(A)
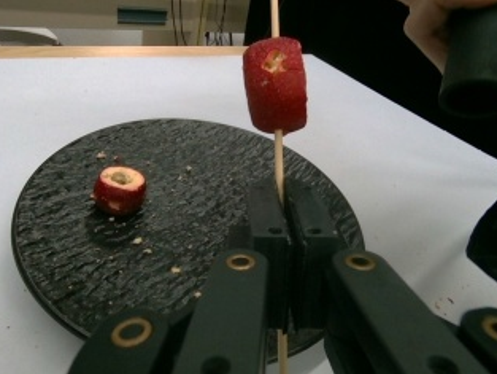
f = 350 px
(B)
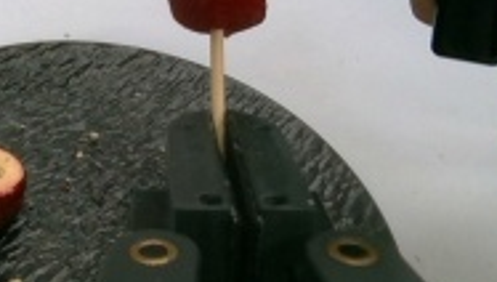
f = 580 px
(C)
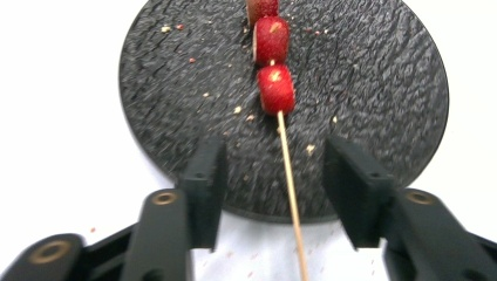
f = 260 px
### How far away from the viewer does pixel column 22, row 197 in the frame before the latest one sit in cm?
I'd estimate 18.9 centimetres.

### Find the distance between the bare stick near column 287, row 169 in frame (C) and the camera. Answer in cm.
Approximately 13.5 centimetres.

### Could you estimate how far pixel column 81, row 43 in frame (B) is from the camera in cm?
26.7 centimetres from the camera.

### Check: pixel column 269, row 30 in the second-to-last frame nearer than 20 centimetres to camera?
No.

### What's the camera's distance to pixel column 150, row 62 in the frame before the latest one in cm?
It's about 27.7 centimetres away.

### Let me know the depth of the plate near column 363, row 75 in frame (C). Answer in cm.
Looks like 17.4 centimetres.

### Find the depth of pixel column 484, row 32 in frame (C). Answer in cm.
I'd say 21.0 centimetres.

